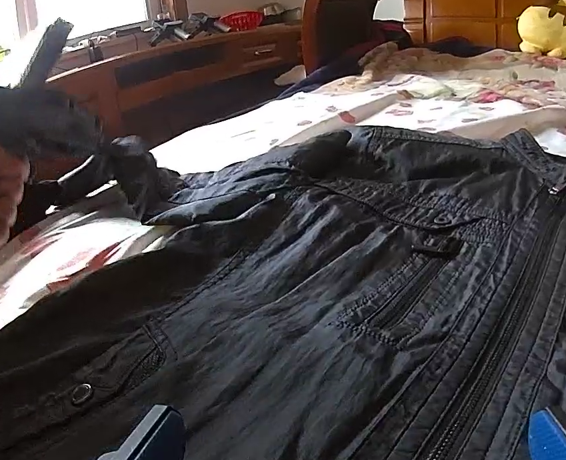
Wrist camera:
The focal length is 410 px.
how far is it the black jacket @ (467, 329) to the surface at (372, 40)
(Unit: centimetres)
I'd say 150.5 cm.
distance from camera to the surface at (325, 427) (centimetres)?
14.6 cm from the camera.
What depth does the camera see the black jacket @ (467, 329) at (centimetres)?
It's about 18.5 cm away.
